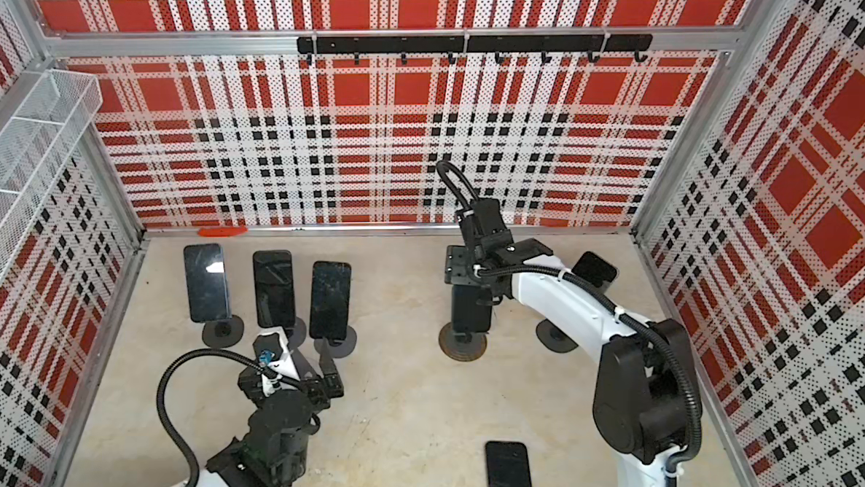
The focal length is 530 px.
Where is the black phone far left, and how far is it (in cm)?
(200, 261), 99.2 cm
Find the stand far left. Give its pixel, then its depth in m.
(218, 333), 1.052 m
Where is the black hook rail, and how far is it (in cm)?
(592, 44), 89.4 cm
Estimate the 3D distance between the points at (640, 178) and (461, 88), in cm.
47.3
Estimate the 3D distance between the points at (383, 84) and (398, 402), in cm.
59.1
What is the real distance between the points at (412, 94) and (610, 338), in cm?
64.5
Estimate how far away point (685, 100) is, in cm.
102.0
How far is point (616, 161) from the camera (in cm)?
114.2
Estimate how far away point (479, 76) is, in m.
0.99
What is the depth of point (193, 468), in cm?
58.7
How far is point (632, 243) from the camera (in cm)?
122.8
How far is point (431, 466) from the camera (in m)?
0.89
